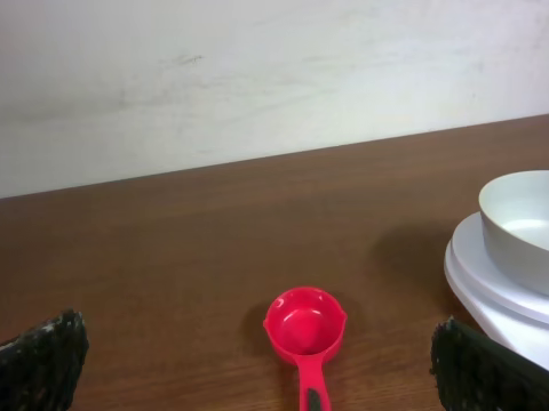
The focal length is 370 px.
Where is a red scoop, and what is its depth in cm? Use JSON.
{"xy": [304, 323], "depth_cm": 30.2}
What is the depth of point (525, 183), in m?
0.31
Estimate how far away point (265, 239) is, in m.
0.42
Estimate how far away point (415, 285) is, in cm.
33.2
